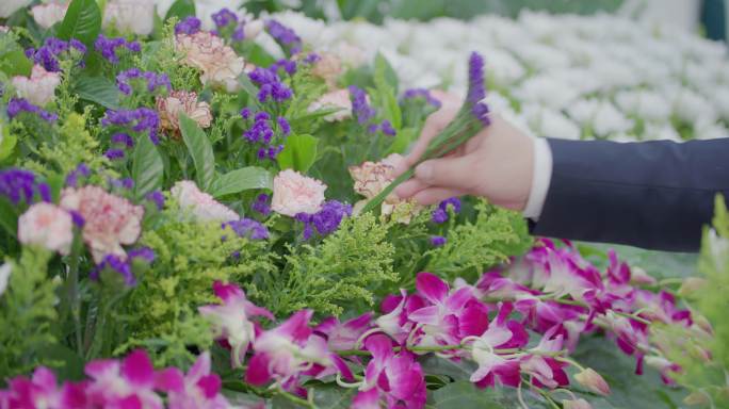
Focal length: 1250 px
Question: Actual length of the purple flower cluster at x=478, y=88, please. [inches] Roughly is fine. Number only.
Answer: 3

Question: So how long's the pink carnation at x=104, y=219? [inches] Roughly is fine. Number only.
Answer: 3

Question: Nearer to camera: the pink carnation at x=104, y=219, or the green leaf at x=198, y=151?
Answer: pink carnation

